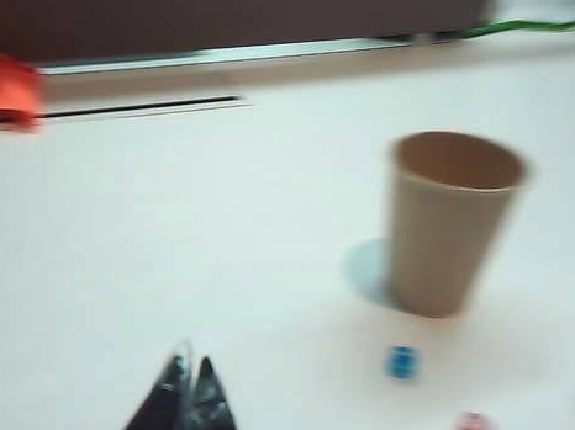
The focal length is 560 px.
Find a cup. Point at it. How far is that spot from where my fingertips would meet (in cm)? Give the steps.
Where the fingertips would meet: pixel (189, 379), depth ≈ 9.5 cm
Cup: pixel (452, 221), depth ≈ 29.2 cm
Forward = object depth - fingertip depth = 29.2 - 9.5 = 19.7 cm
Right of the fingertips ≈ 11.8 cm
Down from the fingertips ≈ -0.4 cm
Distance = √(forward² + right² + down²) = √(19.7² + 11.8² + (-0.4)²) = 23.0 cm
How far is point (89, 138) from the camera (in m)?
0.539
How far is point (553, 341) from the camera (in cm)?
31.7
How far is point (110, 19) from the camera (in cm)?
67.5
